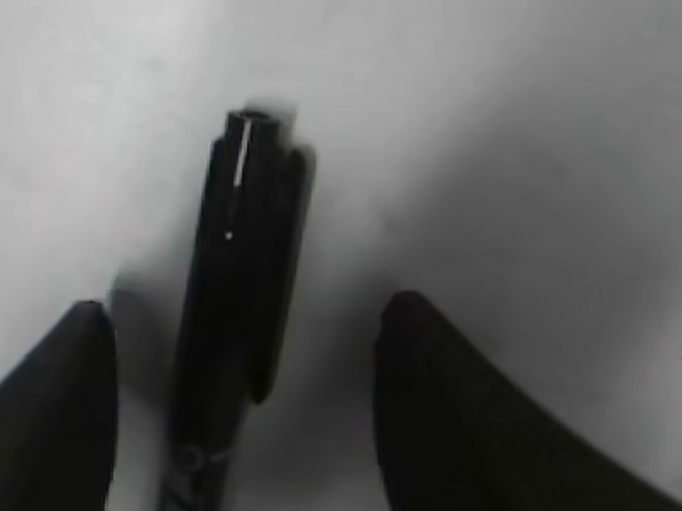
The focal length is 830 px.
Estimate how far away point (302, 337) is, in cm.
11.6
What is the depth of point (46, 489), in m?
0.085
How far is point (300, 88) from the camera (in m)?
0.108
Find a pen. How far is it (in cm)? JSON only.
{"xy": [249, 241], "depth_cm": 10.4}
